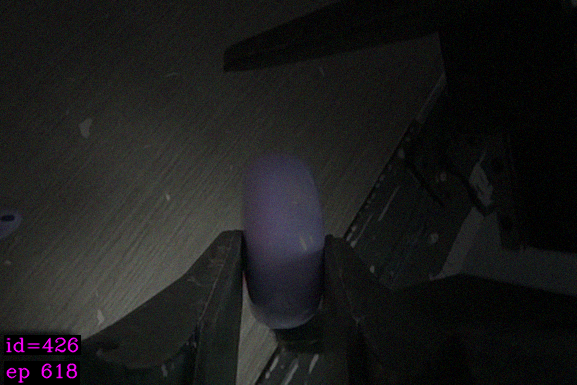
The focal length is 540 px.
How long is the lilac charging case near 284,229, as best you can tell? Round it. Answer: 5 cm
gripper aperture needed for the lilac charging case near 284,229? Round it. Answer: 2 cm
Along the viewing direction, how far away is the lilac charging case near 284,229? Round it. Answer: 13 cm
